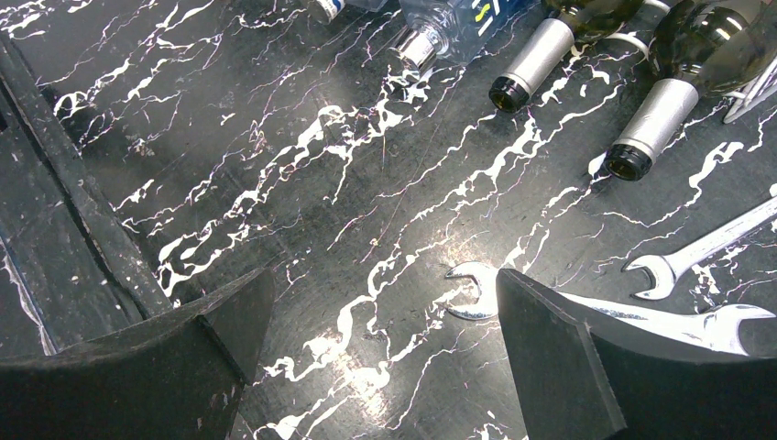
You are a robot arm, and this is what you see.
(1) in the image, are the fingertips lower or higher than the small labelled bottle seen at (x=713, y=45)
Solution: In the image, the fingertips appear lower than the small labelled bottle seen at (x=713, y=45).
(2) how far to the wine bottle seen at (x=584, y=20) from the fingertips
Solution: Straight-line range from the fingertips to the wine bottle seen at (x=584, y=20): 25.9 cm.
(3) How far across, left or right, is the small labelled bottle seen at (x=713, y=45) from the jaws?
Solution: With respect to the gripper tips, the lateral displacement of the small labelled bottle seen at (x=713, y=45) is 21.8 cm to the right.
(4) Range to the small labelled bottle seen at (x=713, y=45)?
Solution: As far as I can tell, the small labelled bottle seen at (x=713, y=45) is 26.0 cm from the camera.
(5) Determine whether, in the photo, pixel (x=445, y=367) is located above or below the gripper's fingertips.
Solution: Pixel (x=445, y=367) appears below the gripper's fingertips in the photo.
